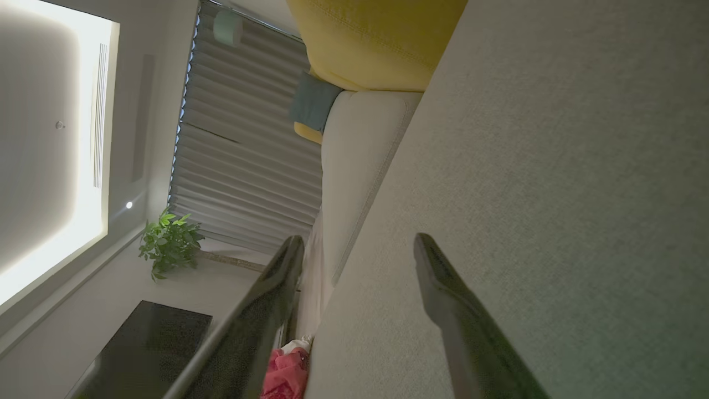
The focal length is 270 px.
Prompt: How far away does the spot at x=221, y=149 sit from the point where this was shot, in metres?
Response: 3.7 meters.

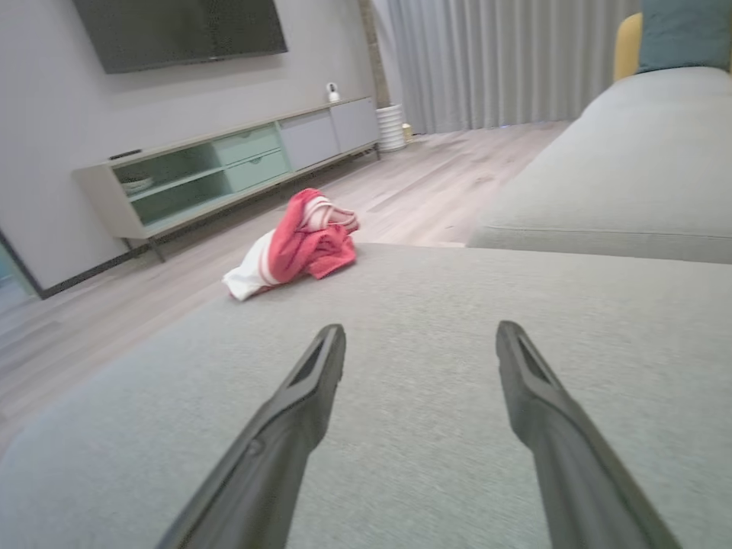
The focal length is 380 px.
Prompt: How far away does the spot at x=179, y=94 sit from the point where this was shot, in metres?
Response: 2.4 meters.

